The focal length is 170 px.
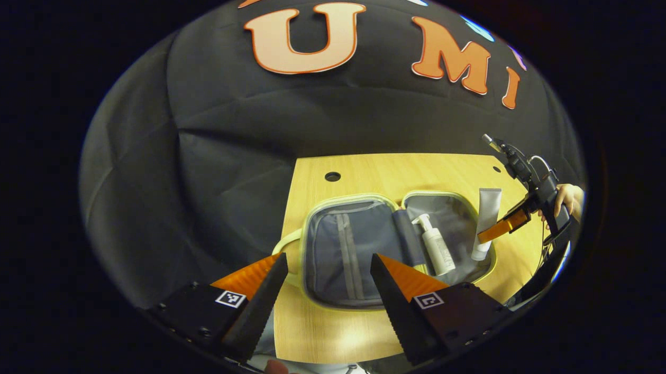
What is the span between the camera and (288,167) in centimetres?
70.9

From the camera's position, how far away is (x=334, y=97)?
0.458m

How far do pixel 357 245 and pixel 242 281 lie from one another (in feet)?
1.031

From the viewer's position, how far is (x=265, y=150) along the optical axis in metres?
0.609

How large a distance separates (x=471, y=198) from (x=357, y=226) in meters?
0.505

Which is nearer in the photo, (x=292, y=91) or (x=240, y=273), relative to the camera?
(x=240, y=273)

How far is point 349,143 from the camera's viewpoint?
623 mm

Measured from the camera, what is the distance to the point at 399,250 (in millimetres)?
327

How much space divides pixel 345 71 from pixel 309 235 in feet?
1.700

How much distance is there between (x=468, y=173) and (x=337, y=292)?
0.788m

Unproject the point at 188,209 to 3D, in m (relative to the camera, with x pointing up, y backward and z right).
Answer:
(-0.104, -0.500, -0.590)

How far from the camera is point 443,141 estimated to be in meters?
0.619

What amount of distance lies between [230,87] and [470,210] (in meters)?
0.837

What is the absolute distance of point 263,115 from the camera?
47.9 centimetres

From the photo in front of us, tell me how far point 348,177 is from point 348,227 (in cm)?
26.4

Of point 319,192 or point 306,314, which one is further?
point 319,192

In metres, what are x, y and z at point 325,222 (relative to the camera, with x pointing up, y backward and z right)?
(-0.102, -0.421, -0.019)

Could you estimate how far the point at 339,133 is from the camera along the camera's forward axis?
58.1cm

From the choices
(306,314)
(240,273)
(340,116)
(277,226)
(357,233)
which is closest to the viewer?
(240,273)

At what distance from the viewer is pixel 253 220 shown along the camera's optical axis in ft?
2.439

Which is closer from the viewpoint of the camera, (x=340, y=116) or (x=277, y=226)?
(x=340, y=116)

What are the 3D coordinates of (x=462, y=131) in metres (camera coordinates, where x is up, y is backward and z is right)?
(0.288, -0.559, 0.585)

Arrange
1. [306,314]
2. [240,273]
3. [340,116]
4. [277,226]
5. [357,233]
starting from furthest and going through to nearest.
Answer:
1. [277,226]
2. [340,116]
3. [357,233]
4. [306,314]
5. [240,273]
